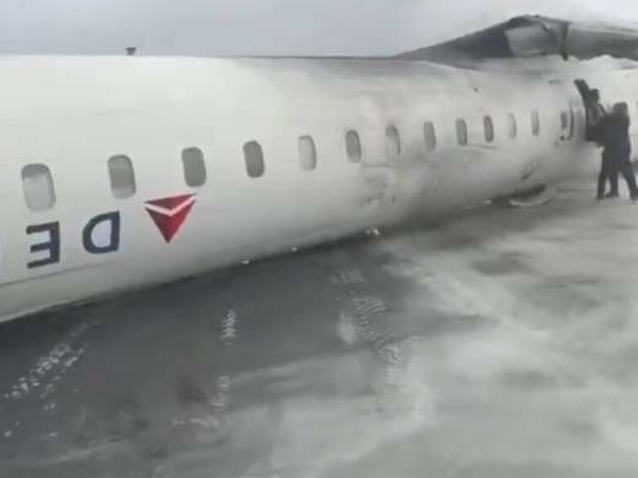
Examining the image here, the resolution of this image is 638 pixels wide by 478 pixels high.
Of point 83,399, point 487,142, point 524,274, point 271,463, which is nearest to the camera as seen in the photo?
point 271,463

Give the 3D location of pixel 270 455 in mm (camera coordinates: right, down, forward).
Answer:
(-296, 1305, 5174)

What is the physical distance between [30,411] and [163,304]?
2.41m

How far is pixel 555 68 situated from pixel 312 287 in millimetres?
6940

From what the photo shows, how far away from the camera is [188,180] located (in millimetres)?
7734

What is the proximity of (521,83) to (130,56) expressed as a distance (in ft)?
21.0

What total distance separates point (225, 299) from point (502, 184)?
17.7 feet

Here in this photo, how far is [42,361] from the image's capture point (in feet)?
22.2

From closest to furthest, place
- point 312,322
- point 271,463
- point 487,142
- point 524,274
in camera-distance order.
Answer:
point 271,463 < point 312,322 < point 524,274 < point 487,142

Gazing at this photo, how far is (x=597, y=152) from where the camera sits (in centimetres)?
1395

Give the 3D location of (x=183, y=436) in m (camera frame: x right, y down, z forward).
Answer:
(-0.87, 1.27, 5.47)

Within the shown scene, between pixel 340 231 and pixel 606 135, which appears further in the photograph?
pixel 606 135

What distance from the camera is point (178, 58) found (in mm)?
8578

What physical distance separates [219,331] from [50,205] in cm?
181

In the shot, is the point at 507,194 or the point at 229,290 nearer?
the point at 229,290

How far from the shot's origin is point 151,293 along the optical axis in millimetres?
8458

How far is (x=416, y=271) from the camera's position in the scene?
365 inches

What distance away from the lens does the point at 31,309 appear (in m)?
7.05

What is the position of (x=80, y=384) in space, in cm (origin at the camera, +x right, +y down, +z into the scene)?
(-178, 109, 634)

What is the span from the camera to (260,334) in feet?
24.1

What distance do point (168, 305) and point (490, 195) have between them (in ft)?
18.6

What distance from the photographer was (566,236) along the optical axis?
10.7 m
